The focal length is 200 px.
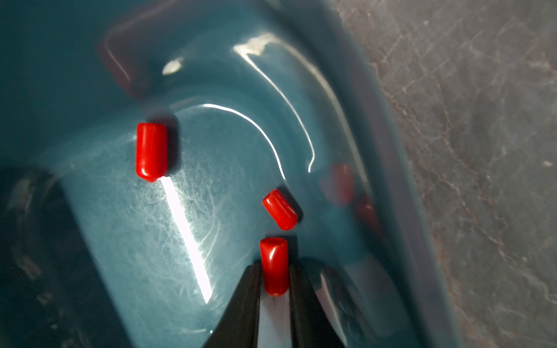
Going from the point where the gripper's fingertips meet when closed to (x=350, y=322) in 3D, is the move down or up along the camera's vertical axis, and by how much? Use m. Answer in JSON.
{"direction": "down", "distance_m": 0.024}

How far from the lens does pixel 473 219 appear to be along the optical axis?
96 mm

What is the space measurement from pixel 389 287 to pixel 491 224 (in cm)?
5.7

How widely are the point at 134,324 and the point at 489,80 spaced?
207 mm

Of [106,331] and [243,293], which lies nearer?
[243,293]

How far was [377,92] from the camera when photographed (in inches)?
3.56

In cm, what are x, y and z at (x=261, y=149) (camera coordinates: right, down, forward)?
(-0.6, -0.8, 8.9)

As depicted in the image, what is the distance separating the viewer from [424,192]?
0.312 ft

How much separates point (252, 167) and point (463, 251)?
11.3 cm

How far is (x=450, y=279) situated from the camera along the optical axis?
10.0 centimetres

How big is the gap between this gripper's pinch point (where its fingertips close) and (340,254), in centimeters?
3.4

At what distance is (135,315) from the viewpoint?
10.2 centimetres

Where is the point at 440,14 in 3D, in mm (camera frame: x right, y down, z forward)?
(74, -64, 86)

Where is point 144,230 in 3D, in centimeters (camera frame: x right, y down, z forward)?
(-6.5, 2.9, 9.7)

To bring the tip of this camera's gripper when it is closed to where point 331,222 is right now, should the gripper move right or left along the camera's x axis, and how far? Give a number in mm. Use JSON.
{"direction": "right", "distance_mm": 27}

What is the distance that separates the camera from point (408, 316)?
0.336 feet

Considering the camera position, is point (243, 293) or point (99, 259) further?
point (99, 259)

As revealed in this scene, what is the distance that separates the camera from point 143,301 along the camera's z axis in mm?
101

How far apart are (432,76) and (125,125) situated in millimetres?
143

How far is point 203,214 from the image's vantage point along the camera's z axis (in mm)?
95

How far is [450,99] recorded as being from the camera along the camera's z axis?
0.09 metres

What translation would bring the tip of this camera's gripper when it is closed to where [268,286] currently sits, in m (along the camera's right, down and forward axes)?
(-0.003, 0.000, -0.006)

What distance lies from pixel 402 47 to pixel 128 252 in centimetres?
16.0

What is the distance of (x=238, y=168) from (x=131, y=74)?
63 mm
